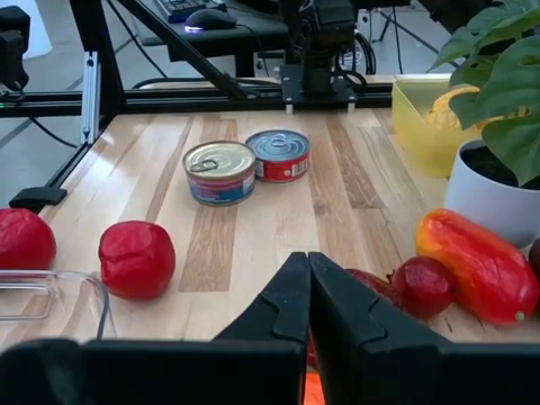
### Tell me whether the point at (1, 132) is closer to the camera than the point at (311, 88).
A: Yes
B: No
B

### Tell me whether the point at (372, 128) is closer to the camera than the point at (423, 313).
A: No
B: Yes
A

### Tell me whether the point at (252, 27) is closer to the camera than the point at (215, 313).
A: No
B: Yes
A

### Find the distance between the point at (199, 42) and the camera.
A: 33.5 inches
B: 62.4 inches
A

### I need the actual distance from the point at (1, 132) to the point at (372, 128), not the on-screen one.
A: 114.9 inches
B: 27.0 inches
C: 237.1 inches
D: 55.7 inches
A

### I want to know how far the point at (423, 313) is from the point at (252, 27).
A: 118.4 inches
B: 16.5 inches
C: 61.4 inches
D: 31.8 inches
D

